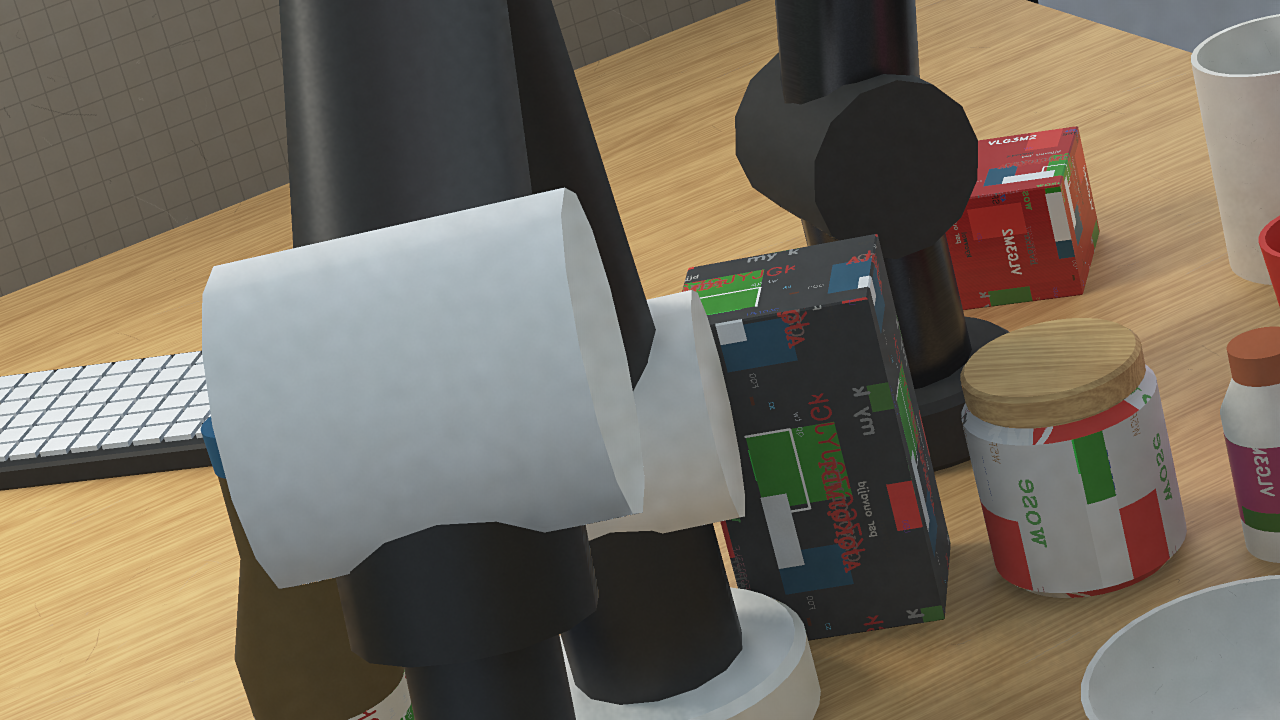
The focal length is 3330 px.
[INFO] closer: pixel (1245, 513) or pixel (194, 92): Pixel (1245, 513).
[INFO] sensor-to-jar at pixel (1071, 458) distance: 1.39 meters.
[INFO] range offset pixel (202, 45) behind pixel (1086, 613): 0.72 meters.
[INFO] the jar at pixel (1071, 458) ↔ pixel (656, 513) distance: 0.19 meters.
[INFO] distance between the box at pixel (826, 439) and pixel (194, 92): 0.84 meters.
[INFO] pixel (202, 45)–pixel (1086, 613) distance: 0.91 meters.
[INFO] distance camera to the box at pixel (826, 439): 1.40 meters.
